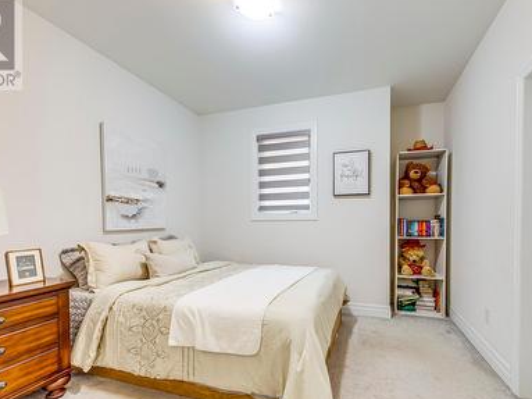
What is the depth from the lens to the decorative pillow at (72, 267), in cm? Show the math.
Edge pixels: (75, 246), (82, 288)
Actual size parallel to the image plane ≈ 34.5 cm
Size in the image = √((82 − 75)² + (288 − 246)²) = 43 px
Focal length ≈ 260 px
Distance = focal length × actual size / size in the image = 260 × 34.5 / 43 = 208.6 cm
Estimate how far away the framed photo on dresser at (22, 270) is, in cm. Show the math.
Edge pixels: (6, 269), (43, 265)
Actual size parallel to the image plane ≈ 24.0 cm
Size in the image = √((43 − 6)² + (269 − 265)²) = 37 px
Distance = focal length × actual size / size in the image = 260 × 24.0 / 37 = 168.6 cm
